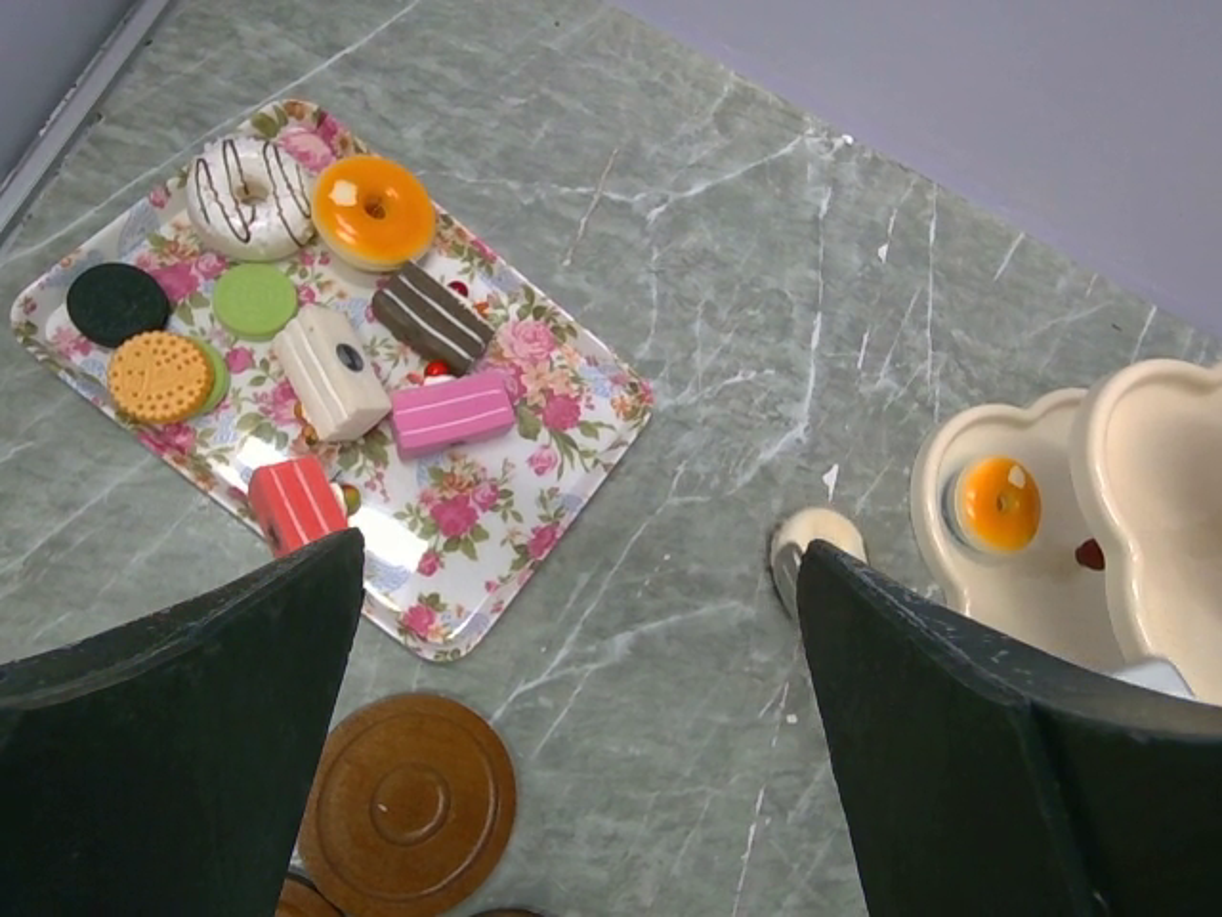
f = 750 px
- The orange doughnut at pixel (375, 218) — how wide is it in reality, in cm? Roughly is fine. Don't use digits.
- seven centimetres
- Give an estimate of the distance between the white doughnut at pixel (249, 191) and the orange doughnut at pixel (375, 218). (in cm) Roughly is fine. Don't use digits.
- seven centimetres
